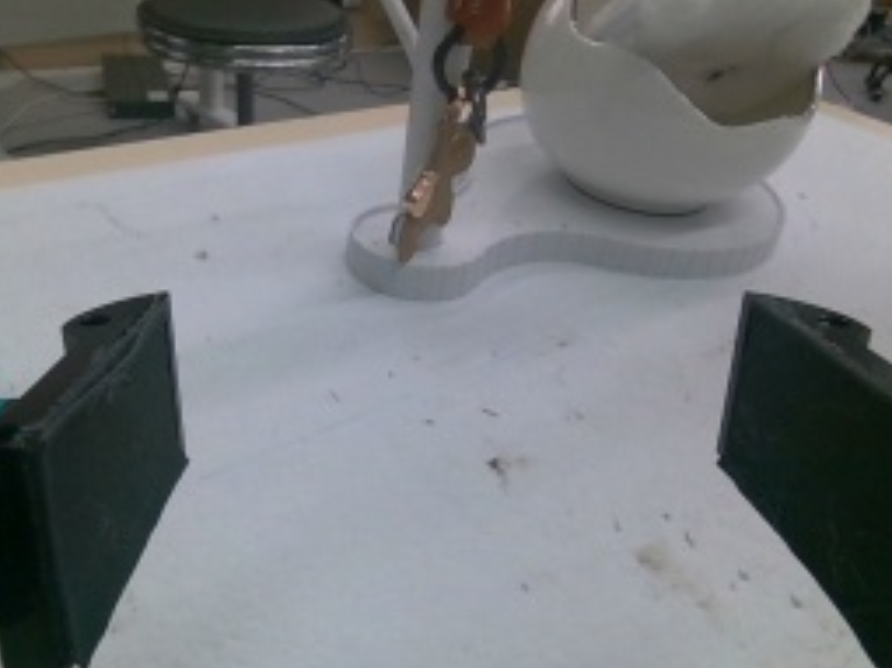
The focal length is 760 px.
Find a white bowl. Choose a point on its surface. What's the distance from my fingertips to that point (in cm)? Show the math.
Where the fingertips would meet: at (449, 382), depth ≈ 11.4 cm
White bowl: at (627, 138), depth ≈ 32.7 cm
Forward = object depth − fingertip depth = 32.7 − 11.4 = 21.3 cm
Right of the fingertips ≈ 9.5 cm
Down from the fingertips ≈ -9.1 cm
Distance = √(forward² + right² + down²) = √(21.3² + 9.5² + (-9.1)²) = 25.0 cm
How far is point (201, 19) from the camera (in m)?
1.067
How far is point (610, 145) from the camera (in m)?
0.335
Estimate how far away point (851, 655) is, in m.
0.192
